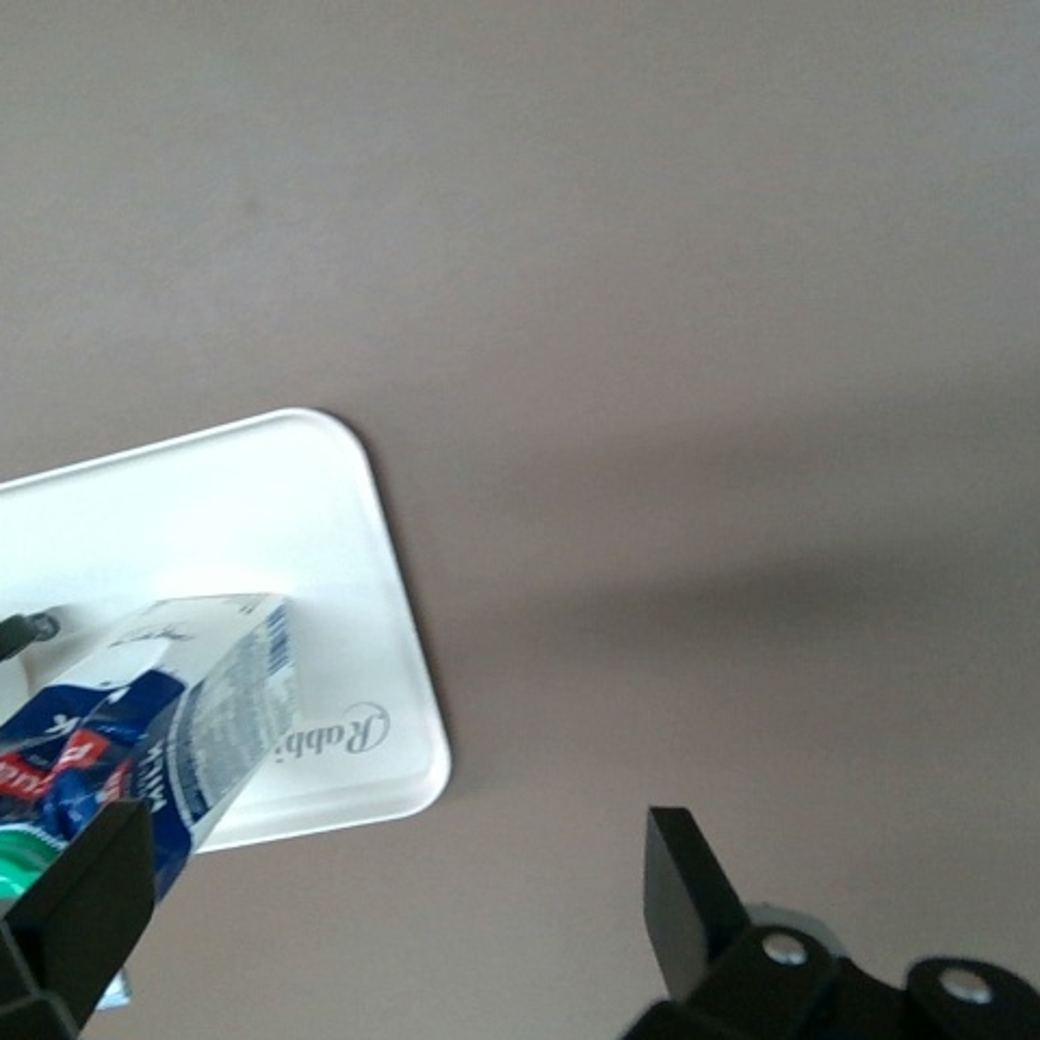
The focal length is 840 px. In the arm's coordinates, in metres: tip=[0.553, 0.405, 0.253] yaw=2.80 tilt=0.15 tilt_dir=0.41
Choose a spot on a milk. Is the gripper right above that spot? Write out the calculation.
Milk: at (122, 737)
Spot straight below the gripper: (491, 533)
Error right in the image ≈ -0.118 m
Error up in the image ≈ -0.039 m
Image right, in the arm's axes = (cos(yaw), sin(yaw)) = (cos(2.80), sin(2.80)) = (-0.942, 0.335)
Image up, in the arm's axes = (-sin(yaw), cos(yaw)) = (-0.335, -0.942)
Move = error right × image right + error up × image up = -0.118 × (-0.942, 0.335) + (-0.039) × (-0.335, -0.942) = (0.124, -0.003) m
New position = tip + move = (0.553, 0.405) + (0.124, -0.003) = (0.677, 0.402) m
Distance to move = √(0.124² + (-0.003)²) = 0.124 m
Lined up (within 0.02 m)? 0.124 ≥ 0.02, so no
